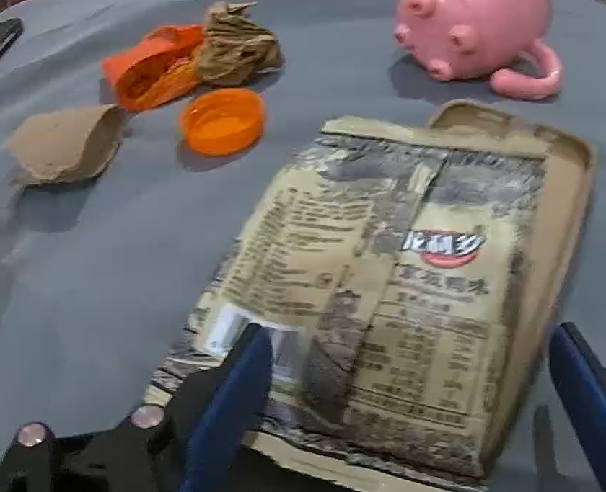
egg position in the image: Egg not visible
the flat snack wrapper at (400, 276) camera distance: 11.4 cm
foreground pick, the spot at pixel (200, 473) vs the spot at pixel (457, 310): The spot at pixel (200, 473)
